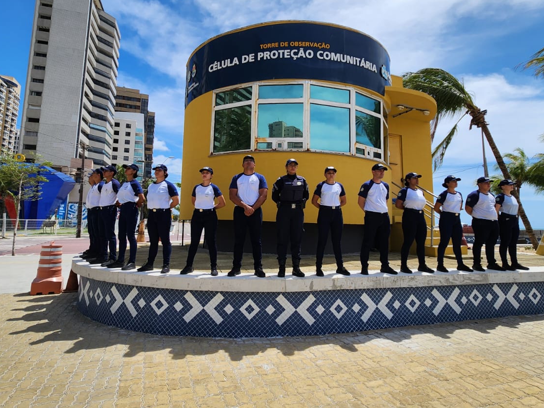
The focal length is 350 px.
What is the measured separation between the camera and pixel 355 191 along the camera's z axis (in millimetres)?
7892

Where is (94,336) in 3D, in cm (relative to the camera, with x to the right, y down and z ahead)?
(-243, 179, 485)

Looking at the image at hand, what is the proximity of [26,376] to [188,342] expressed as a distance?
1.74 metres

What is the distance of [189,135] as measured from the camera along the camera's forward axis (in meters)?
9.18

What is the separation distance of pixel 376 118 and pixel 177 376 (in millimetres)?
7275

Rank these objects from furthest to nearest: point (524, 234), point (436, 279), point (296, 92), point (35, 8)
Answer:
point (35, 8) → point (524, 234) → point (296, 92) → point (436, 279)

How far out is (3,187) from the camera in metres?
29.8

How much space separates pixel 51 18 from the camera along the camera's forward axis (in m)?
66.1

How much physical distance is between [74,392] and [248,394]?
1603 millimetres

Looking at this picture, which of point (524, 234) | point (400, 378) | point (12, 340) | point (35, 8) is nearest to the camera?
point (400, 378)

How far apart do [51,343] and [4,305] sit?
9.91 ft

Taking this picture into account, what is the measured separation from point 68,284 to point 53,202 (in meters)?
40.4

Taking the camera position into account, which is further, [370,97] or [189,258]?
[370,97]

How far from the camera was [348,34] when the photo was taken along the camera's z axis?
8.15m

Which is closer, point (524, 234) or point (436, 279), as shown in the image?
point (436, 279)

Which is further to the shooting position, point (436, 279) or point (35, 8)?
point (35, 8)

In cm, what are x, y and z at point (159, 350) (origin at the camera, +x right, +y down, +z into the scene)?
(-138, 177, 437)

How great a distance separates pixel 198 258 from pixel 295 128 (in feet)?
11.6

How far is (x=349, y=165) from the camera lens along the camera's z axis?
7843mm

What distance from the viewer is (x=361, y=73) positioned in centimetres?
825

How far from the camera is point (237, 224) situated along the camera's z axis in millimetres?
5327

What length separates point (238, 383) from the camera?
3553 millimetres

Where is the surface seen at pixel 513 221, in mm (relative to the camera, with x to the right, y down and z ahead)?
(4517, 303, 6780)
